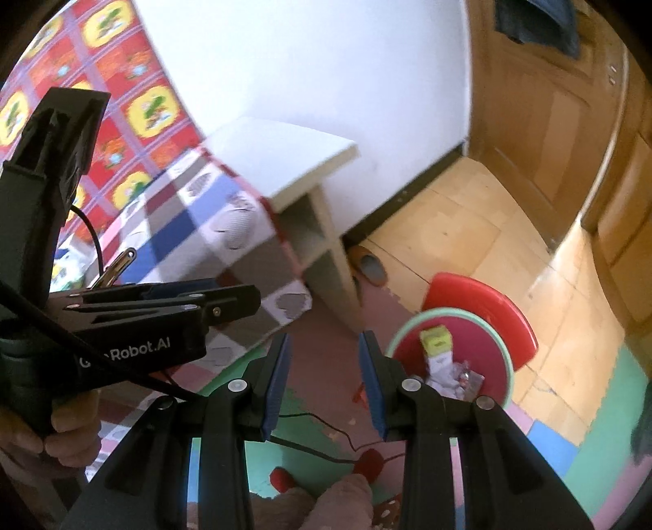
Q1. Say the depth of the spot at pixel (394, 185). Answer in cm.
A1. Somewhere near 110.9 cm.

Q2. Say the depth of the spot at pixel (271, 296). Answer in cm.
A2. Somewhere near 34.4 cm.

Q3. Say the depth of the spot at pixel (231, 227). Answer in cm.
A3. Somewhere near 26.4 cm.

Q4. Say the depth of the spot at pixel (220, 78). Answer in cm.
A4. Somewhere near 41.9 cm.

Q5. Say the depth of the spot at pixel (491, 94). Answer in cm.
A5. Somewhere near 85.1 cm.

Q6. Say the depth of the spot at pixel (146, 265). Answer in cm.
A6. Somewhere near 27.2 cm.

